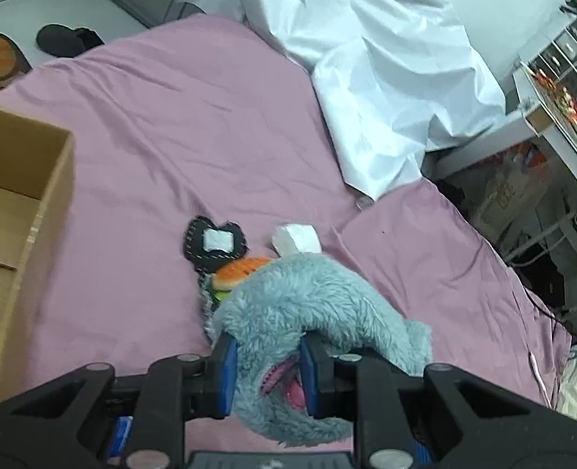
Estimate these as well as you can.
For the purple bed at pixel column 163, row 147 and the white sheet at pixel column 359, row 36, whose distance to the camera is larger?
white sheet
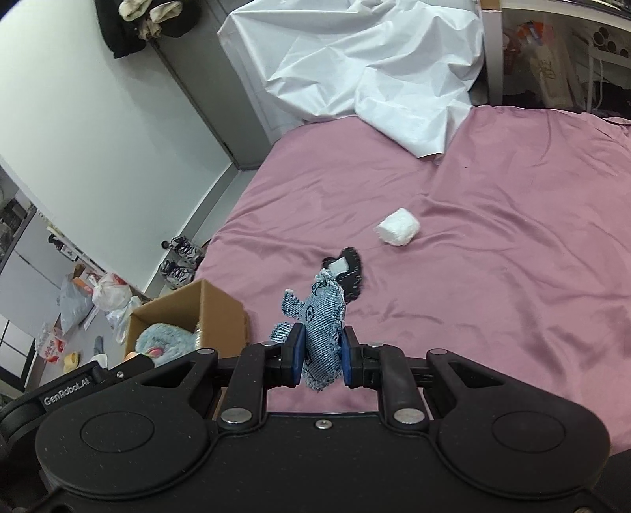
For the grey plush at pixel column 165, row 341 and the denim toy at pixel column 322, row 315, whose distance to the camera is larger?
grey plush
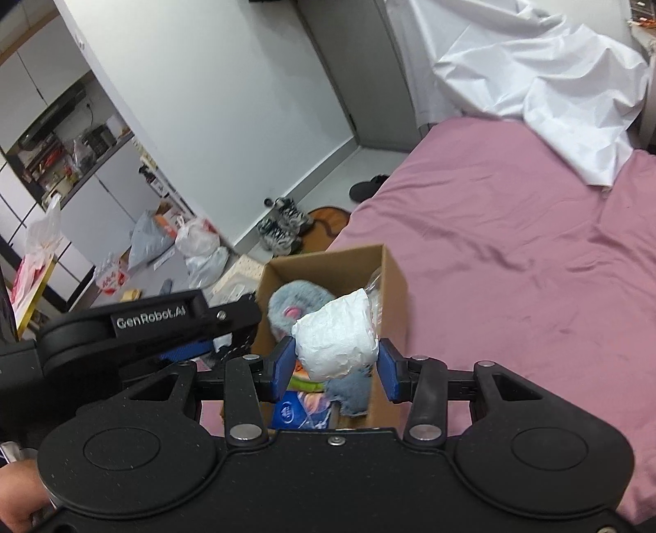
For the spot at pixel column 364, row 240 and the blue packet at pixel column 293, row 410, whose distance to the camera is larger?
spot at pixel column 364, row 240
